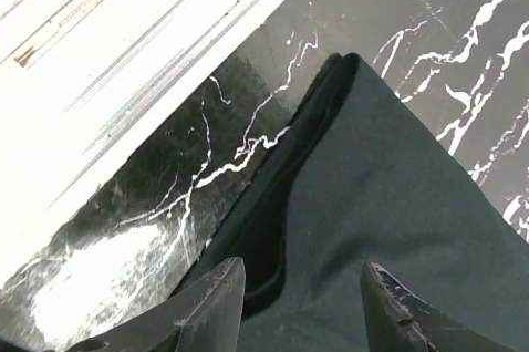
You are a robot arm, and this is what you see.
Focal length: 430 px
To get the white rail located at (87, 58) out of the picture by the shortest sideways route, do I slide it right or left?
Left
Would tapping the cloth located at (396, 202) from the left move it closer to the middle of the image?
No
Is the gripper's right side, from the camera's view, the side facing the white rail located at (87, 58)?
No
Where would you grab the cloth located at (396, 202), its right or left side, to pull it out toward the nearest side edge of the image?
Right
